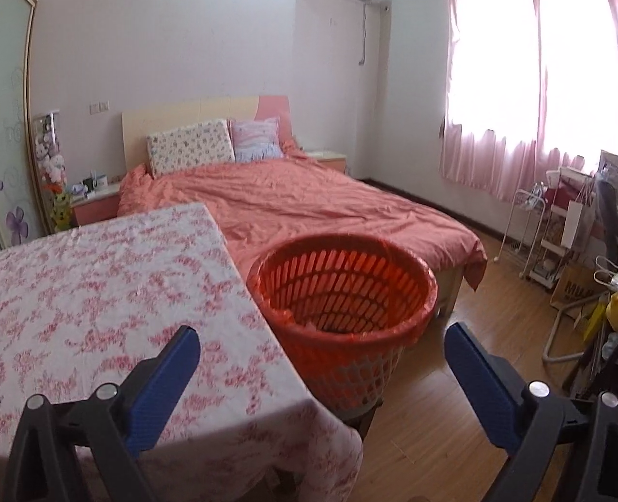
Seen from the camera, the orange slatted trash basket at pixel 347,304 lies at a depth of 60 centimetres.
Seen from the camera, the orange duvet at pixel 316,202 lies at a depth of 149 centimetres.
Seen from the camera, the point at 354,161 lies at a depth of 329 centimetres.
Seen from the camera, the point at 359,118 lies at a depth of 307 centimetres.
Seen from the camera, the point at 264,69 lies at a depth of 232 centimetres.
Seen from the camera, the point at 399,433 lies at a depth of 86 centimetres.
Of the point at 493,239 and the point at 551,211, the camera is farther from the point at 493,239.
